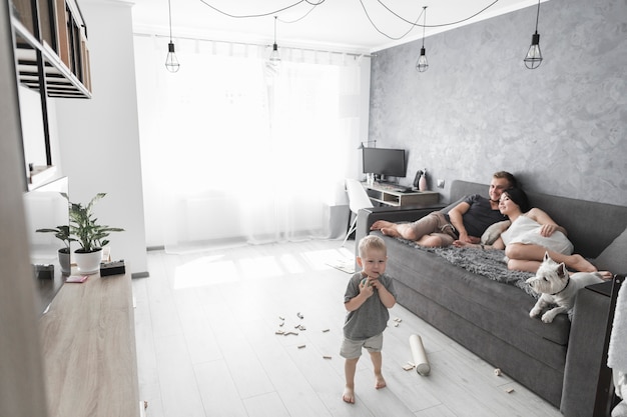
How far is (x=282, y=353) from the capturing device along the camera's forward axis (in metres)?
2.77

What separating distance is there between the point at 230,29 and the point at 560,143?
3.57 meters

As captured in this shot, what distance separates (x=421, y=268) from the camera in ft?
10.6

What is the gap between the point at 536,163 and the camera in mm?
3697

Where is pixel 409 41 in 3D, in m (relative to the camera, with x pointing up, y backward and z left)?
(2.02, -5.15, -1.16)

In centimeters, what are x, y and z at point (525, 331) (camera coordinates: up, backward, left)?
(-69, -239, -119)

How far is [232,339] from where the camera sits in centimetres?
295

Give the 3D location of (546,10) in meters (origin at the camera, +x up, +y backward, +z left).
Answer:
(1.63, -3.50, -1.91)

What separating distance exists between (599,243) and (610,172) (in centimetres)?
53

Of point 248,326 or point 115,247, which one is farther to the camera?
point 115,247

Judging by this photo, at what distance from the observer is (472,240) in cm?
374

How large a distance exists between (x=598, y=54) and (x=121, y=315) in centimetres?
359

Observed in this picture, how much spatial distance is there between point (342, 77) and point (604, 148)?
3.31m

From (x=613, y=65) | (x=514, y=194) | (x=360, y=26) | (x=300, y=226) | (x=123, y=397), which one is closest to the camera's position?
(x=123, y=397)

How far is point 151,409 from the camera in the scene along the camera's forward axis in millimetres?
2195

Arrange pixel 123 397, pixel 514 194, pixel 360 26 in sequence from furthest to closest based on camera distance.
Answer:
pixel 360 26
pixel 514 194
pixel 123 397

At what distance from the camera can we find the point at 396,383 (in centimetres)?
244

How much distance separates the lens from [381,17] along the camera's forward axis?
421 centimetres

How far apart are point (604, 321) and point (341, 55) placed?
4537mm

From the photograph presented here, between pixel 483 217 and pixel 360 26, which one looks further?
pixel 360 26

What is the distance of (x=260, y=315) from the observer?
3.35 metres

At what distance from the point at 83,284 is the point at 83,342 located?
2.19 ft

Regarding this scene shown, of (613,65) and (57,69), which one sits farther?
(613,65)
